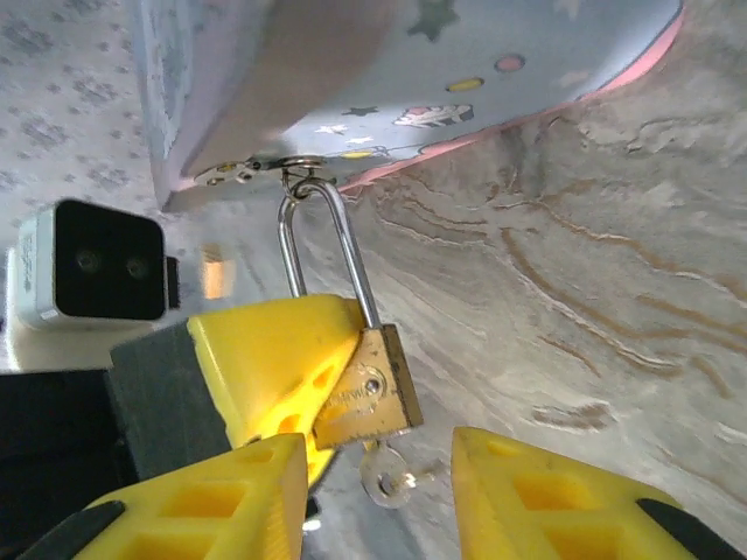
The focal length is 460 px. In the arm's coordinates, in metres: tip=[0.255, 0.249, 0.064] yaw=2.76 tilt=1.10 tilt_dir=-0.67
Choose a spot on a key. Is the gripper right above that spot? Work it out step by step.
Key: pixel (390, 476)
Where the gripper would land: (550, 399)
Offset right in the image: about -0.012 m
Offset up in the image: about -0.016 m
Image right, in the arm's axes = (cos(yaw), sin(yaw)) = (cos(2.76), sin(2.76)) = (-0.928, 0.372)
Image up, in the arm's axes = (-sin(yaw), cos(yaw)) = (-0.372, -0.928)
Move = offset right * image right + offset up * image up = -0.012 * (-0.928, 0.372) + (-0.016) * (-0.372, -0.928) = (0.017, 0.010) m
Target = tip + move = (0.255, 0.249) + (0.017, 0.010) = (0.272, 0.259) m
Distance to move = sqrt(0.017^2 + 0.010^2) = 0.01972 m
Lined up (within 0.02 m)? 0.01972 < 0.02, so yes
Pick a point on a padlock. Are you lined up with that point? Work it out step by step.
Padlock: pixel (368, 390)
Where the gripper would land: (550, 399)
Offset right in the image: about -0.018 m
Offset up in the image: about 0.006 m
Image right, in the arm's axes = (cos(yaw), sin(yaw)) = (cos(2.76), sin(2.76)) = (-0.928, 0.372)
Image up, in the arm's axes = (-sin(yaw), cos(yaw)) = (-0.372, -0.928)
Move = offset right * image right + offset up * image up = -0.018 * (-0.928, 0.372) + 0.006 * (-0.372, -0.928) = (0.014, -0.012) m
Target = tip + move = (0.255, 0.249) + (0.014, -0.012) = (0.269, 0.237) m
Distance to move = sqrt(0.014^2 + (-0.012)^2) = 0.018 m
Lined up (within 0.02 m)? 0.018 < 0.02, so yes
